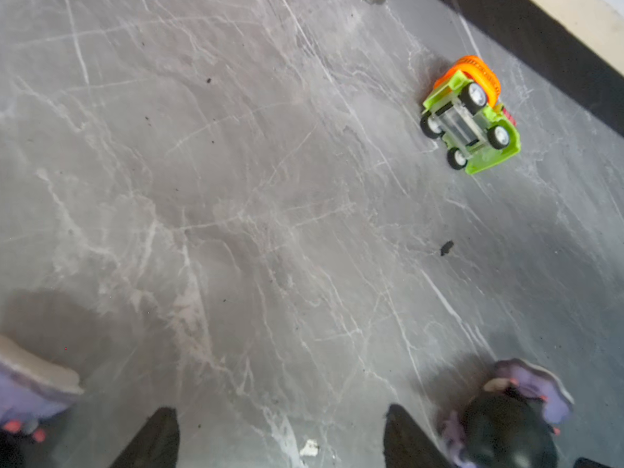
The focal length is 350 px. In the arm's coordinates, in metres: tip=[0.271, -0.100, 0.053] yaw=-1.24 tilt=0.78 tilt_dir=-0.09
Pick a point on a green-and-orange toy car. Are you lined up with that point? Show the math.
Green-and-orange toy car: at (465, 118)
Going straight down, the gripper lands at: (236, 396)
Error right in the picture ≈ 0.107 m
Error up in the picture ≈ 0.115 m
Picture right, in the arm's axes = (cos(yaw), sin(yaw)) = (cos(-1.24), sin(-1.24)) = (0.325, -0.946)
Picture up, in the arm's axes = (-sin(yaw), cos(yaw)) = (0.946, 0.325)
Move = error right × picture right + error up × picture up = 0.107 × (0.325, -0.946) + 0.115 × (0.946, 0.325) = (0.144, -0.064) m
Goal = tip + move = (0.271, -0.100) + (0.144, -0.064) = (0.415, -0.164) m
Distance to move = √(0.144² + (-0.064)²) = 0.158 m
Lined up (within 0.02 m)? 0.158 ≥ 0.02, so no
